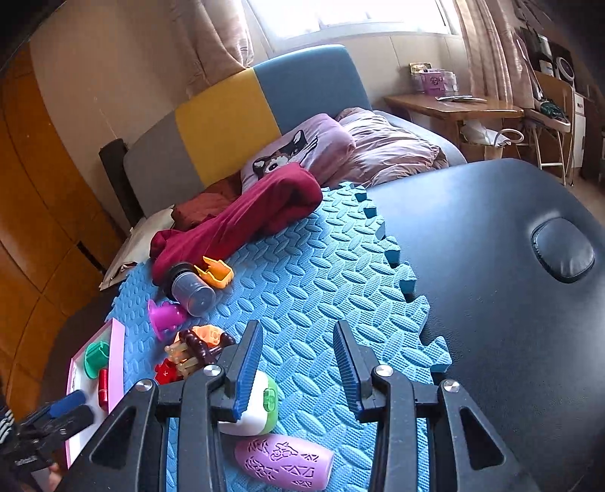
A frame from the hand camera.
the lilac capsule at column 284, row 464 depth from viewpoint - 11.1cm
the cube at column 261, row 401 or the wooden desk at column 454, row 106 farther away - The wooden desk
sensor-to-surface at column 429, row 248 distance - 23.7cm
